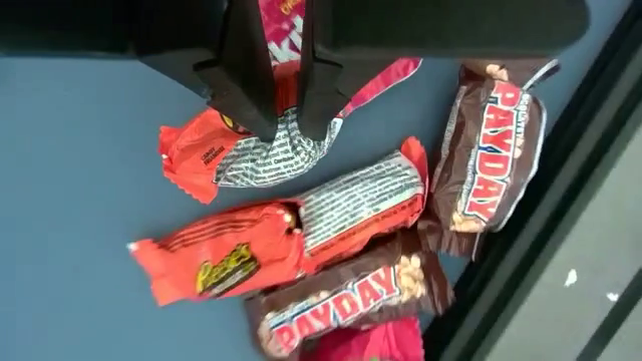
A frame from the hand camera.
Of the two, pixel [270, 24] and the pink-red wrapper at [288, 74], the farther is pixel [270, 24].
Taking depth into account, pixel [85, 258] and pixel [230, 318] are 72 millimeters apart.
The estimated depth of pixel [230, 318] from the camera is 155 millimeters.
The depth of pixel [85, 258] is 148 millimeters.
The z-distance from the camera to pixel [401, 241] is 139 millimeters.
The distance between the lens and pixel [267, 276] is 131 millimeters.
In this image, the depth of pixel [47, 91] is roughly 135 millimeters.
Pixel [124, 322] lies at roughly 153 millimeters from the camera.
